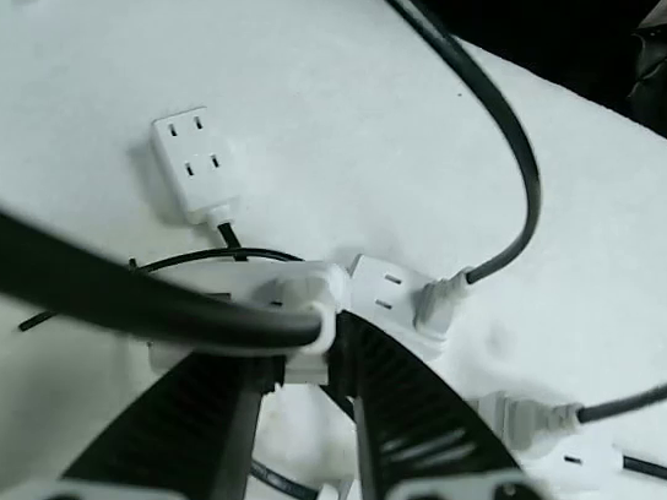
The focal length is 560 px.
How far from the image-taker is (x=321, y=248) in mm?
261

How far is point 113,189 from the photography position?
26.2cm

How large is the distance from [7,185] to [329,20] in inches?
7.54

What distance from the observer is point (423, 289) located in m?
0.252

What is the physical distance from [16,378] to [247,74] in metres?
0.184

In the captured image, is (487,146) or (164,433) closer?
(164,433)

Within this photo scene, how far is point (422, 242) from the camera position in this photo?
0.269 meters

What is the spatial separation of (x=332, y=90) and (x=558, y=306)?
0.158 m

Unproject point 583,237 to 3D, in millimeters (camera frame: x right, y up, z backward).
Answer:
(124, 6, -281)

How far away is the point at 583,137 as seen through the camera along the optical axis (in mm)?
307

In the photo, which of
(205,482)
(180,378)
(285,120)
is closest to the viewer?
(205,482)

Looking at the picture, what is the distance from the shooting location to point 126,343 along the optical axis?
0.233 m

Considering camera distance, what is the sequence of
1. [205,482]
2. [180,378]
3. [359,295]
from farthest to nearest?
1. [359,295]
2. [180,378]
3. [205,482]

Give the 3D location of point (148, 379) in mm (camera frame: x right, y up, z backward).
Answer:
(-76, -53, -228)

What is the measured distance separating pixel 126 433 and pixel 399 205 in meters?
0.204

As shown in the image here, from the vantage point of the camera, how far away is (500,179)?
289 mm

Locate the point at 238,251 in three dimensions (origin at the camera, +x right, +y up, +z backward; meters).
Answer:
(-0.043, -0.001, -0.251)

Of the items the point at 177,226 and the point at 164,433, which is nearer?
the point at 164,433

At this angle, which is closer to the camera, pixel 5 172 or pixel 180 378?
pixel 180 378

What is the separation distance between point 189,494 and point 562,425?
16.0 cm

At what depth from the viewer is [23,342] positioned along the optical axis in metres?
0.229

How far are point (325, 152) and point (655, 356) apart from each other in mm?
181

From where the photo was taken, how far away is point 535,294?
0.870ft
